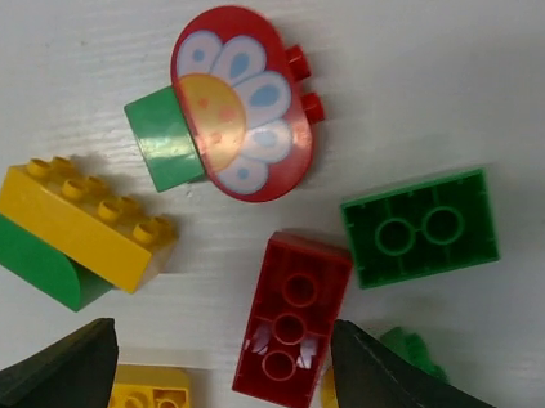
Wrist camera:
If the legos at column 83, row 228 started tipping sideways toward the red brick at column 290, row 319, which side of the legos at column 83, row 228, left or right as the camera sees it, would need a brace? Format: JSON
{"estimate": "right"}
Is this statement false or true: the legos at column 83, row 228 is not to the right of the red brick at column 290, row 319? Format: JSON
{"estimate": "true"}
